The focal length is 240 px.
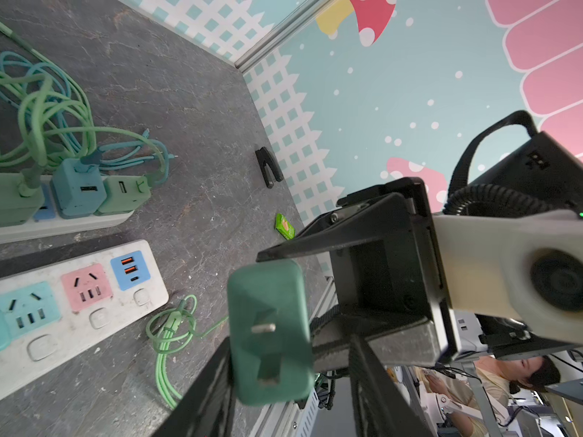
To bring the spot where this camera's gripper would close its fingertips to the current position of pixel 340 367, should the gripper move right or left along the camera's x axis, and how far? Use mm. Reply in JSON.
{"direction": "right", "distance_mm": 22}

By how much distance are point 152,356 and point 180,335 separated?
0.038 meters

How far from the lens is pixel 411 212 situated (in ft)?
0.442

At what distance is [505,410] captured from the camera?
2.288ft

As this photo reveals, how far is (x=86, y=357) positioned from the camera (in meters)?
0.238

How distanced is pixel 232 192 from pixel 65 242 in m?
0.300

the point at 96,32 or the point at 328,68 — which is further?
the point at 328,68

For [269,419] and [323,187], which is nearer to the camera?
[269,419]

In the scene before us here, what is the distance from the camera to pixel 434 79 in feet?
2.089

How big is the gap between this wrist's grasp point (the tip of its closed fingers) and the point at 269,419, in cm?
40.4

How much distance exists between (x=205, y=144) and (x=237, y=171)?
0.095m

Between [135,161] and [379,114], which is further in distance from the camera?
[379,114]

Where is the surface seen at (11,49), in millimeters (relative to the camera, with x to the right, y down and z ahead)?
(-309, -175, 264)

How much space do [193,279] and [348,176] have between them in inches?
21.59

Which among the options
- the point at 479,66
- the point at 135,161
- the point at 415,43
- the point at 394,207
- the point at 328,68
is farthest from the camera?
the point at 328,68

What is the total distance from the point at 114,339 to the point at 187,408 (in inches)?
10.48

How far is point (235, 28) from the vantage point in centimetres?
66.5

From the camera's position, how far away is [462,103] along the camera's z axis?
62.2cm

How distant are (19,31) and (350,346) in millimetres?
457

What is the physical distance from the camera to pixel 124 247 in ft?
0.886

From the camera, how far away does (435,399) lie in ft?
3.823

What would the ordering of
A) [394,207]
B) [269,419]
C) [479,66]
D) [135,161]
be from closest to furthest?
[394,207] → [135,161] → [269,419] → [479,66]

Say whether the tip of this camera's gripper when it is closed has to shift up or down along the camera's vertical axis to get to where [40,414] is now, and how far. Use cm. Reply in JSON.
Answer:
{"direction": "down", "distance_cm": 10.2}

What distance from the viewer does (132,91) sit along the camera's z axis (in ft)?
1.262

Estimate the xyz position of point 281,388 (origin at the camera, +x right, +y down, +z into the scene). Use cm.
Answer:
(-0.3, 5.4, 8.4)

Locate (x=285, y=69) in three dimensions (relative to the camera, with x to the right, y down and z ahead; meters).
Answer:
(-0.020, -0.452, 0.778)

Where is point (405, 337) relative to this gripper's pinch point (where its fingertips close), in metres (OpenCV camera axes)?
(0.055, 0.006, 0.023)
